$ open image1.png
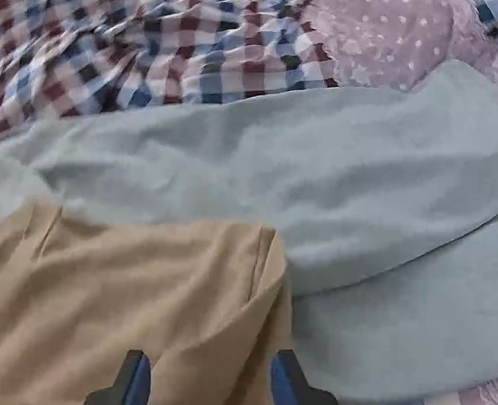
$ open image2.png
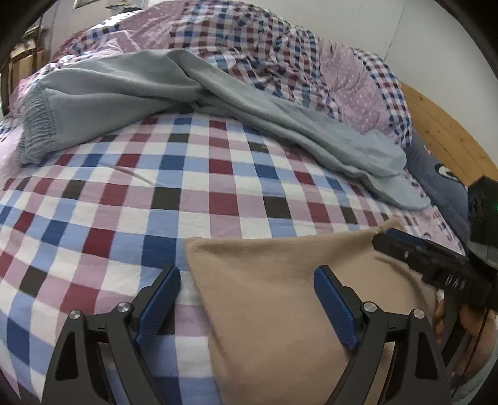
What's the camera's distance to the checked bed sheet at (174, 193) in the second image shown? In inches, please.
6.1 inches

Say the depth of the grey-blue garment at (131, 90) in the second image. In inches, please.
7.5 inches

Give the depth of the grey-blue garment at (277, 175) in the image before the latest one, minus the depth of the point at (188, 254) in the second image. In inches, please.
7.3 inches

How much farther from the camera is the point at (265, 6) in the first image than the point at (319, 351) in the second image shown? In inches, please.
15.1 inches

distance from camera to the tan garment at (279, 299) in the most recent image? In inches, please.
4.0 inches

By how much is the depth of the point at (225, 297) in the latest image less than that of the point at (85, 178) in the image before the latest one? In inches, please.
8.3 inches

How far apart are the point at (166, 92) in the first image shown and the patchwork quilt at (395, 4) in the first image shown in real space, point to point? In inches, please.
12.3 inches

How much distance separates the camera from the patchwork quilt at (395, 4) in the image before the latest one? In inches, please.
15.5 inches

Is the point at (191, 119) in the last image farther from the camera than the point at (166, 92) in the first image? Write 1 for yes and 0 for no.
0

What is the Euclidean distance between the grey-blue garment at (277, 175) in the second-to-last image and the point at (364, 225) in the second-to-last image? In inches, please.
3.3 inches

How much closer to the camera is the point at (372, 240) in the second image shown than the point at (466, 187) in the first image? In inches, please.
3.7 inches

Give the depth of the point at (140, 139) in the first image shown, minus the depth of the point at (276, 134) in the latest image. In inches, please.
3.2 inches

